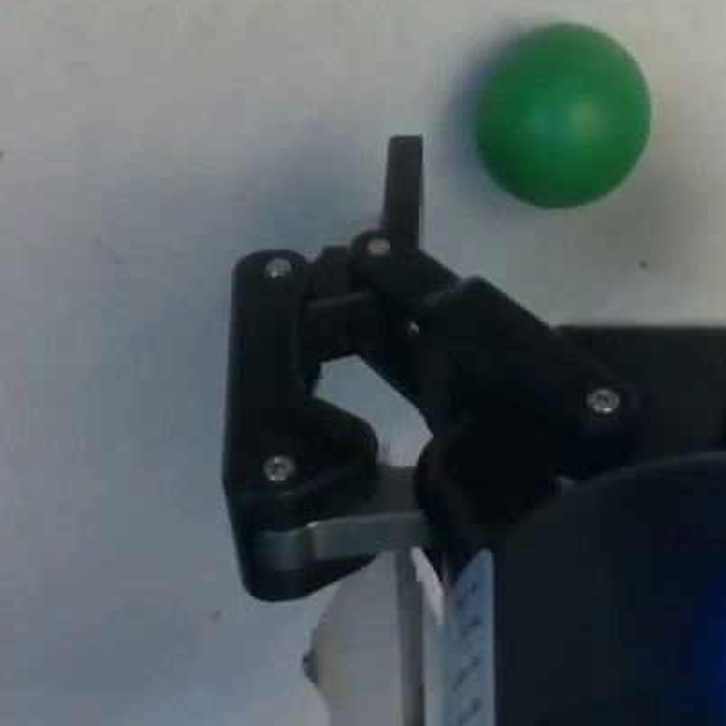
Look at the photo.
Q: Determine the physical width of the ball at (562, 107). (Unit: meters) Roughly is fine.
A: 0.04
Q: how far away is the ball at (562, 107) from the camera in this shot
(Unit: meters) Roughly is fine.
A: 0.25
